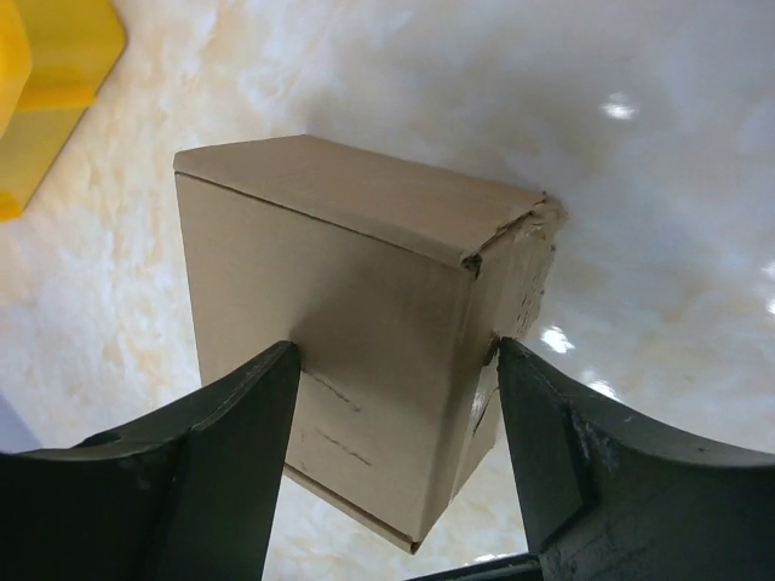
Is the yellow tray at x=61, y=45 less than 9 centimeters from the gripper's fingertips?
nope

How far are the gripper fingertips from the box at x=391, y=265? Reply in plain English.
The gap between the jaw tips and the box at x=391, y=265 is about 0.044 meters.

